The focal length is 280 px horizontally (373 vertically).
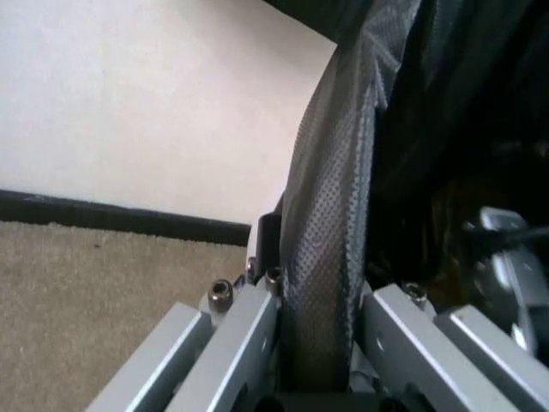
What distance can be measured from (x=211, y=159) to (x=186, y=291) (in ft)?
0.667

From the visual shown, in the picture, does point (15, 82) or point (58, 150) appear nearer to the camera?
point (15, 82)

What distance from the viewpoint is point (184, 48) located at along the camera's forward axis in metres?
0.387

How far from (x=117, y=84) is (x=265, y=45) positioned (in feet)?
0.711

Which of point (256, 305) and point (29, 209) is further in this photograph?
point (29, 209)

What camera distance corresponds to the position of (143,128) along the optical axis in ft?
1.455

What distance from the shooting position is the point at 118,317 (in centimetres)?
47.0

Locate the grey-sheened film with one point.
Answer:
(330, 224)

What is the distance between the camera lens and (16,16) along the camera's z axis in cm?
32.3

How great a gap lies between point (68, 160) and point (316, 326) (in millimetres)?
504

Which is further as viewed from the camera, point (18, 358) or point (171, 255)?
point (171, 255)

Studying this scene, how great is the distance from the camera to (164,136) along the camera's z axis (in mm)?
463

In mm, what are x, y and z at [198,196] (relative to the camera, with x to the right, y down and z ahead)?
(-148, -17, 559)

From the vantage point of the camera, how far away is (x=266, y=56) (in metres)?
0.421

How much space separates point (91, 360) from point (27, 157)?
0.255 meters

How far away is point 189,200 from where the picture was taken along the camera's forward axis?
22.05 inches

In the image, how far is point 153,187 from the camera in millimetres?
519

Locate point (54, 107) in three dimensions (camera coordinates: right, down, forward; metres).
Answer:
(-0.310, -0.106, 0.390)
